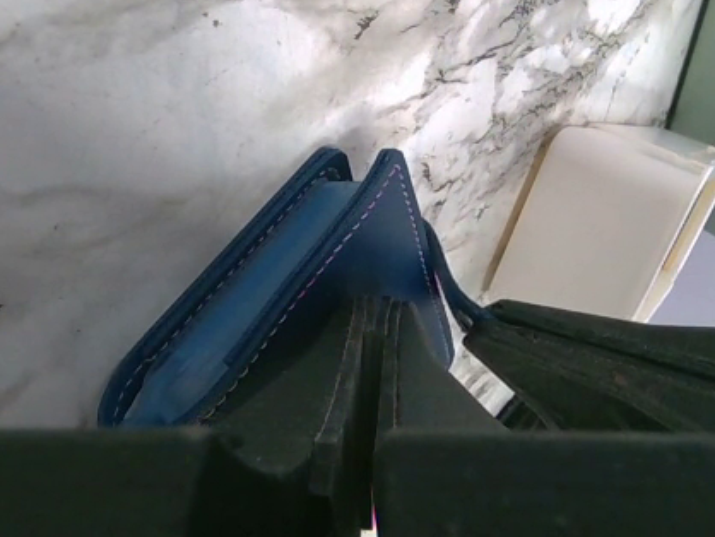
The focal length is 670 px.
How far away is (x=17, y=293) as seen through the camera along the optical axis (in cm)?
10.0

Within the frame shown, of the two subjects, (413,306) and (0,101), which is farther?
(413,306)

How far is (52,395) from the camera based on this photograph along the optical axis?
0.380 feet

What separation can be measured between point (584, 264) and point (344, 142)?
5.71 inches

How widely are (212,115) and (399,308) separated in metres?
0.052

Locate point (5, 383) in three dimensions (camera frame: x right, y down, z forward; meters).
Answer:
(-0.053, 0.017, 0.107)

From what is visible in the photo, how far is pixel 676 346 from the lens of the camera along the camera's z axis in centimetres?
14.6

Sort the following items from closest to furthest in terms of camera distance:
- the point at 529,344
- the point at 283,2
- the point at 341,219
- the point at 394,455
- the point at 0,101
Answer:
the point at 394,455 < the point at 0,101 < the point at 283,2 < the point at 341,219 < the point at 529,344

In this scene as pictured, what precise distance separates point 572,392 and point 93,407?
10.4 cm

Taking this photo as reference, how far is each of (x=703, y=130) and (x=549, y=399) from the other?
40.1 centimetres

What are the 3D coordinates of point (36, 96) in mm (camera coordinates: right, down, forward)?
(-41, -22, 87)

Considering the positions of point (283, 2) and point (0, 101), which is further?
point (283, 2)

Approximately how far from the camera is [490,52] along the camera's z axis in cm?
18.8

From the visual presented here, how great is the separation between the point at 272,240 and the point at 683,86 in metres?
0.440

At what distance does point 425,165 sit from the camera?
0.188m

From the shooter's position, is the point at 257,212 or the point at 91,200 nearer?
the point at 91,200

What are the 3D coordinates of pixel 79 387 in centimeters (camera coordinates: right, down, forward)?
(-4.8, 2.0, 12.0)

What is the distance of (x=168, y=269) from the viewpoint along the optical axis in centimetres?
12.4

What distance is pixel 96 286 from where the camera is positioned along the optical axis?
112mm

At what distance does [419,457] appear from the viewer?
3.3 cm

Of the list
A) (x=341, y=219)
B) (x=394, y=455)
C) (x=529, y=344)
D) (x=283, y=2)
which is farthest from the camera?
(x=529, y=344)

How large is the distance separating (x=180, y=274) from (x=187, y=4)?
0.163 ft

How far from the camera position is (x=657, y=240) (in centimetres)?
23.7
